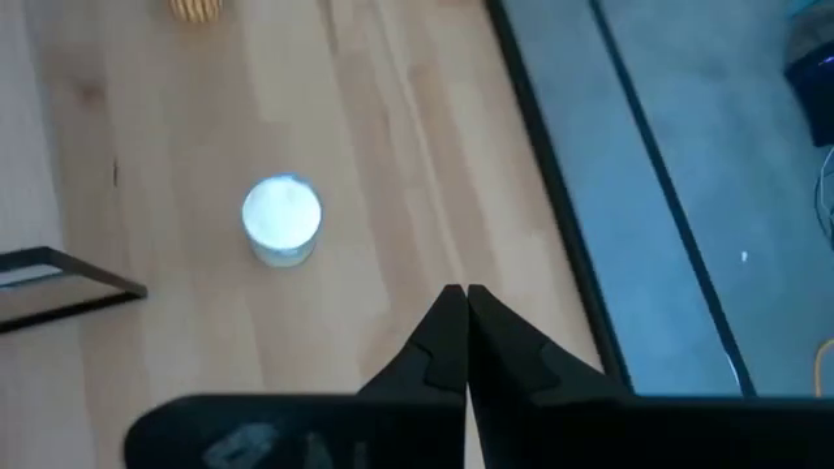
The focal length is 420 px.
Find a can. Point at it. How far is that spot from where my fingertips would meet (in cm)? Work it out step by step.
Where the fingertips would meet: at (459, 301), depth ≈ 10.9 cm
Can: at (282, 213), depth ≈ 36.0 cm
Ahead = object depth − fingertip depth = 36.0 − 10.9 = 25.1 cm
Right of the fingertips ≈ -12.7 cm
Down from the fingertips ≈ -3.3 cm
Total distance = √(ahead² + right² + down²) = √(25.1² + (-12.7)² + (-3.3)²) = 28.3 cm
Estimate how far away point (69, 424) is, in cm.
35.6
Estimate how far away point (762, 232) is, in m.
1.914
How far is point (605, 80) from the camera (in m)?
1.848
